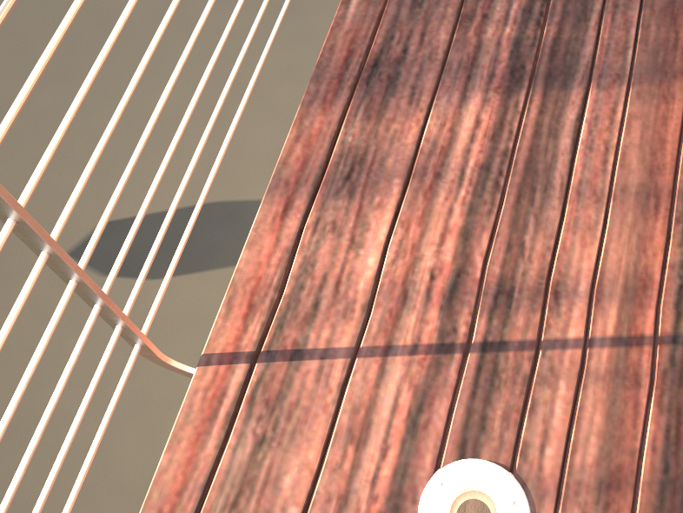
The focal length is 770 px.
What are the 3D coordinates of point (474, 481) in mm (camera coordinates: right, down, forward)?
(210, 354, 1197)

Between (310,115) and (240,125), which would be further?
(240,125)

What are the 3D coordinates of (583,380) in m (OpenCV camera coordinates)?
(0.40, 0.21, 1.25)

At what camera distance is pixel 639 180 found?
1405 millimetres

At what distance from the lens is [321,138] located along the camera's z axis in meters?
1.52

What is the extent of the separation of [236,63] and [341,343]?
533mm

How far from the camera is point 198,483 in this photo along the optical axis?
1.25 meters

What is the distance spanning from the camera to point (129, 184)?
38.2ft

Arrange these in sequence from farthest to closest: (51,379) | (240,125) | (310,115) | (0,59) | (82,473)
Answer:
(0,59)
(240,125)
(51,379)
(310,115)
(82,473)

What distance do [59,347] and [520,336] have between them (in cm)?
1039

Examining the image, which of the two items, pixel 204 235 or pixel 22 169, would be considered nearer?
pixel 204 235

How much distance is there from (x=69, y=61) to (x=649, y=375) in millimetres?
12832

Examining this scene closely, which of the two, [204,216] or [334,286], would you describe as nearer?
[334,286]

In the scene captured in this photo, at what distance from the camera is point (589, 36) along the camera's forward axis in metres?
1.57

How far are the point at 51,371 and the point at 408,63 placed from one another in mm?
10106

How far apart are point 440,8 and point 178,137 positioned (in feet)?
2.33

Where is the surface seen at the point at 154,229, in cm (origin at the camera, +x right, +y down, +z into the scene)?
(-267, -39, 1132)

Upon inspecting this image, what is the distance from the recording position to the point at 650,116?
147cm

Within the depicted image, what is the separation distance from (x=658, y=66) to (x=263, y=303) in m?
0.92

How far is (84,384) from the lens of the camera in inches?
415

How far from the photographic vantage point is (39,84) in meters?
12.5

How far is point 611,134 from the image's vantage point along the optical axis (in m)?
1.46

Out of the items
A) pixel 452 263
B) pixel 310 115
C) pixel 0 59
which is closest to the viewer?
pixel 452 263
